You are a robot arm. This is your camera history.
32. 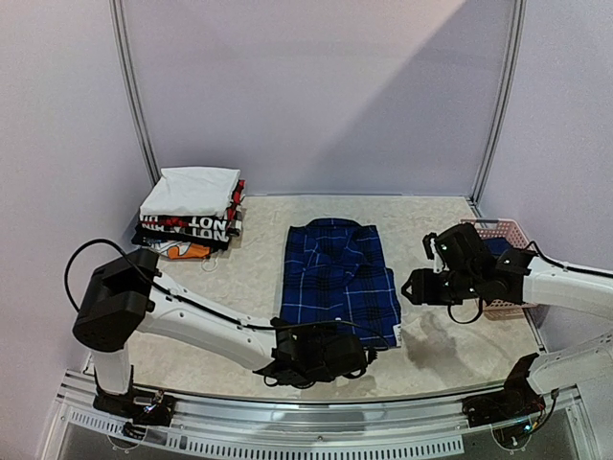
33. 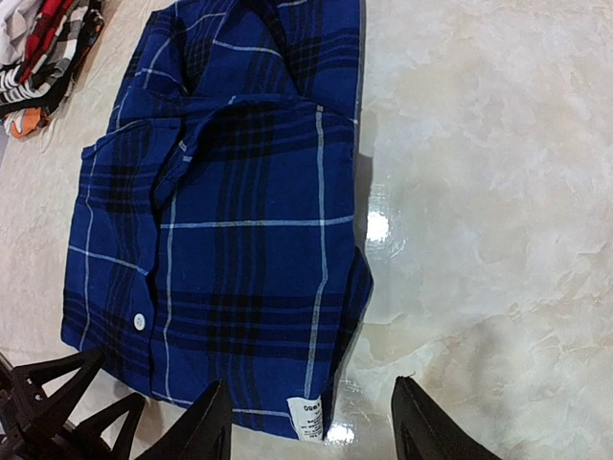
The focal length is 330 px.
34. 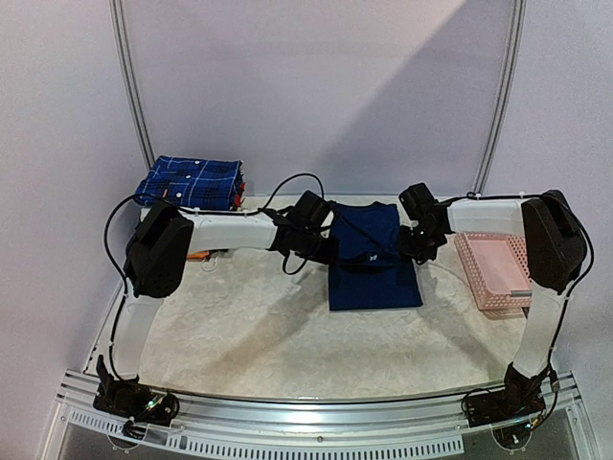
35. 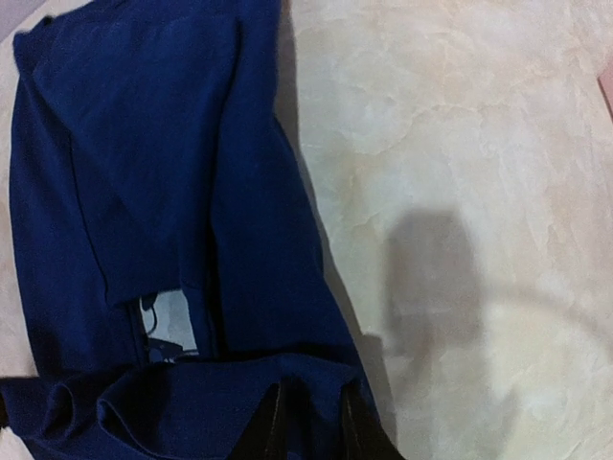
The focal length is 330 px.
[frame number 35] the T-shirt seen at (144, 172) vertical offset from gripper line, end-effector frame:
up 55 millimeters
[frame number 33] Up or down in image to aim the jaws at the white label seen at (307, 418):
down
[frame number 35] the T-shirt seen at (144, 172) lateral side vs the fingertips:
left
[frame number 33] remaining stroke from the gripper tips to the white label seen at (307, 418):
46 millimeters
